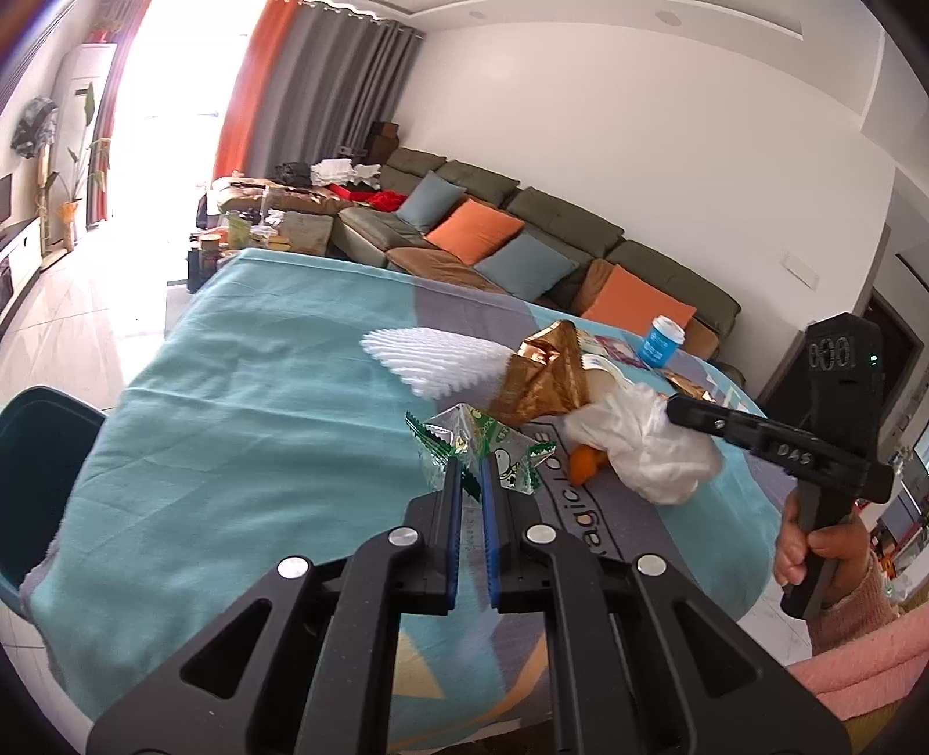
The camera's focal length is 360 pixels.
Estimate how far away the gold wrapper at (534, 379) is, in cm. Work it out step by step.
Actual size ≈ 5.2 cm
Edge pixels: (523, 341), (544, 414)
Size in the image = √((544 − 523)² + (414 − 341)²) = 76 px
Distance = focal length × actual size / size in the image = 360 × 5.2 / 76 = 24.6 cm
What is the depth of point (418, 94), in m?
2.501
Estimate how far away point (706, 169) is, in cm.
121.4
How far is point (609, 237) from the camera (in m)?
1.526
